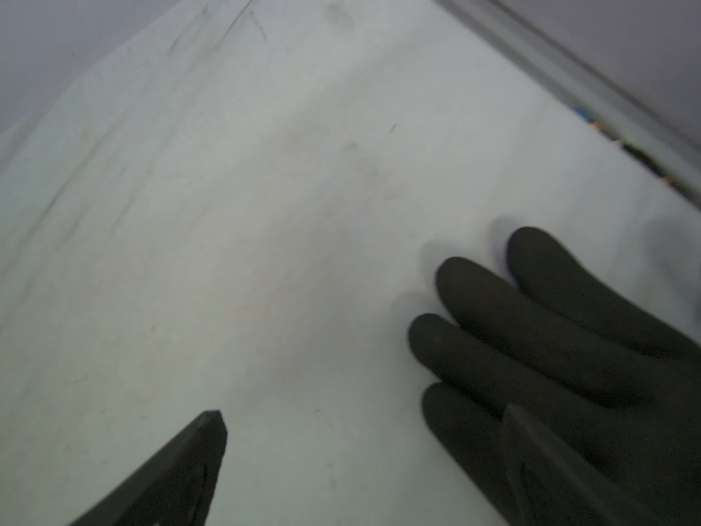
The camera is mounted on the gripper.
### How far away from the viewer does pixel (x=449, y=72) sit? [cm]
Around 18.1 centimeters.

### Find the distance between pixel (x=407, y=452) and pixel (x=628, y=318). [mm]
Around 103 millimeters.

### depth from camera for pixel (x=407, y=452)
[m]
Around 0.130 meters.

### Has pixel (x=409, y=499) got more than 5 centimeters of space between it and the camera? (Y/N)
Y.

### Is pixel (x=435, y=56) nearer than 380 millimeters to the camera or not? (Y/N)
Y.

